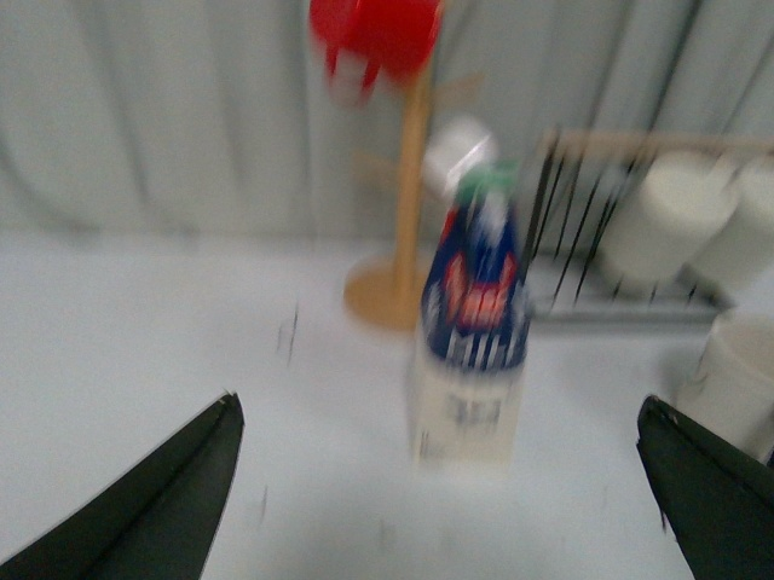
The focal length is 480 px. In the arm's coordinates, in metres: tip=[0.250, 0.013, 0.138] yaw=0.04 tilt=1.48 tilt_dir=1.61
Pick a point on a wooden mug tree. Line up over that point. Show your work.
Wooden mug tree: at (411, 181)
Where the gripper would land: below the picture
Gap right in the picture ≈ 0.017 m
Gap up in the picture ≈ 0.339 m
Picture right, in the arm's axes = (cos(yaw), sin(yaw)) = (cos(0.04), sin(0.04)) = (0.999, 0.040)
Picture up, in the arm's axes = (-sin(yaw), cos(yaw)) = (-0.040, 0.999)
Move = gap right * picture right + gap up * picture up = 0.017 * (0.999, 0.040) + 0.339 * (-0.040, 0.999) = (0.003, 0.339) m
Goal = tip + move = (0.250, 0.013) + (0.003, 0.339) = (0.253, 0.352) m
Length of the move = sqrt(0.003^2 + 0.339^2) = 0.339 m
Lined up already (within 0.02 m)? 0.339 >= 0.02, so no
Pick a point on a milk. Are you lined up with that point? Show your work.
Milk: at (473, 302)
Where the gripper would land: below the picture
Gap right in the picture ≈ 0.039 m
Gap up in the picture ≈ 0.132 m
Picture right, in the arm's axes = (cos(yaw), sin(yaw)) = (cos(0.04), sin(0.04)) = (0.999, 0.040)
Picture up, in the arm's axes = (-sin(yaw), cos(yaw)) = (-0.040, 0.999)
Move = gap right * picture right + gap up * picture up = 0.039 * (0.999, 0.040) + 0.132 * (-0.040, 0.999) = (0.034, 0.133) m
Goal = tip + move = (0.250, 0.013) + (0.034, 0.133) = (0.284, 0.146) m
Length of the move = sqrt(0.034^2 + 0.133^2) = 0.137 m
Lined up (within 0.02 m)? 0.137 >= 0.02, so no
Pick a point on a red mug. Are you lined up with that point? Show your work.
Red mug: at (375, 29)
Where the gripper would land: below the picture
Gap right in the picture ≈ -0.021 m
Gap up in the picture ≈ 0.288 m
Picture right, in the arm's axes = (cos(yaw), sin(yaw)) = (cos(0.04), sin(0.04)) = (0.999, 0.040)
Picture up, in the arm's axes = (-sin(yaw), cos(yaw)) = (-0.040, 0.999)
Move = gap right * picture right + gap up * picture up = -0.021 * (0.999, 0.040) + 0.288 * (-0.040, 0.999) = (-0.032, 0.287) m
Goal = tip + move = (0.250, 0.013) + (-0.032, 0.287) = (0.218, 0.300) m
Length of the move = sqrt((-0.032)^2 + 0.287^2) = 0.289 m
Lined up (within 0.02 m)? 0.289 >= 0.02, so no
